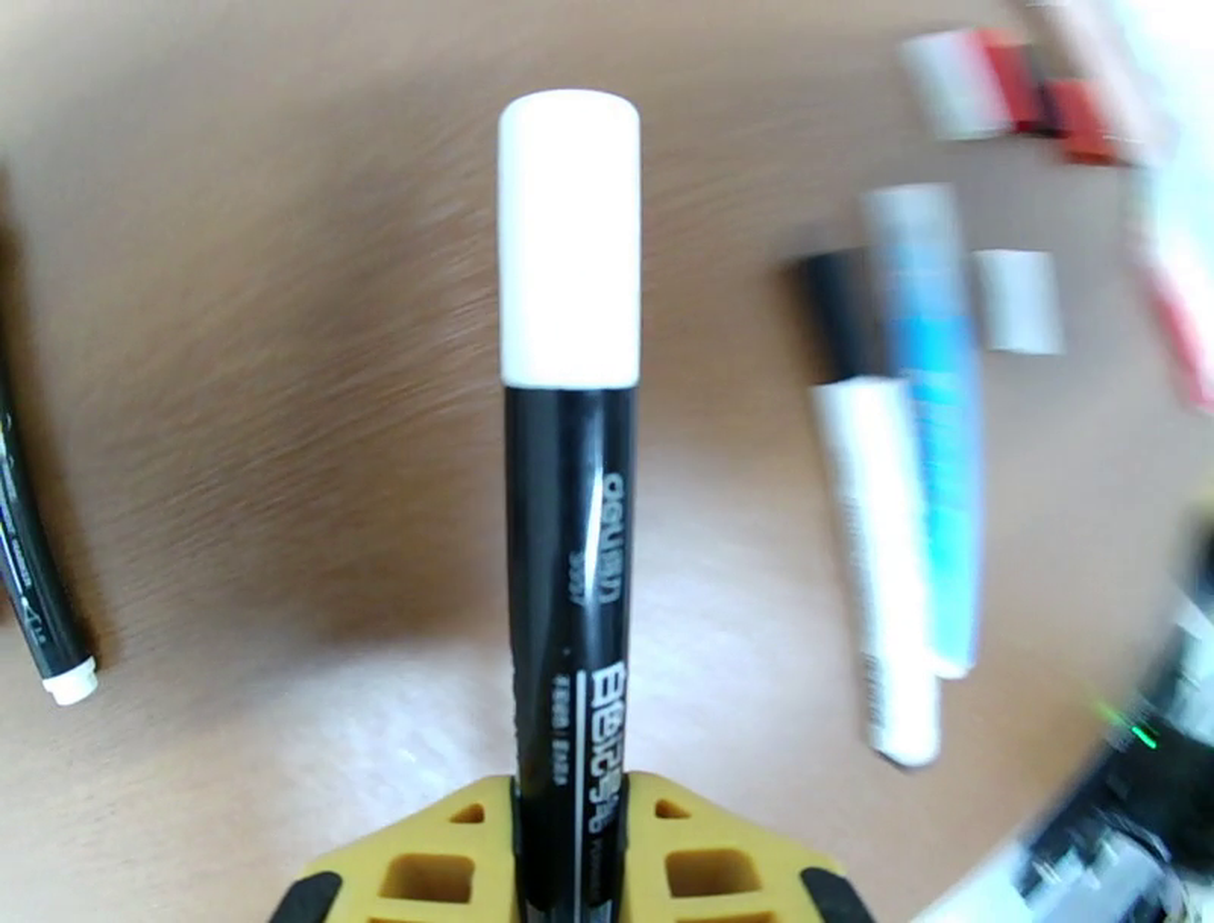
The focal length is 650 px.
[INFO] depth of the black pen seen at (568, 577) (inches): 3
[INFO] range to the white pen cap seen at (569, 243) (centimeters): 6
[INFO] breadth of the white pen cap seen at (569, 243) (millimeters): 15
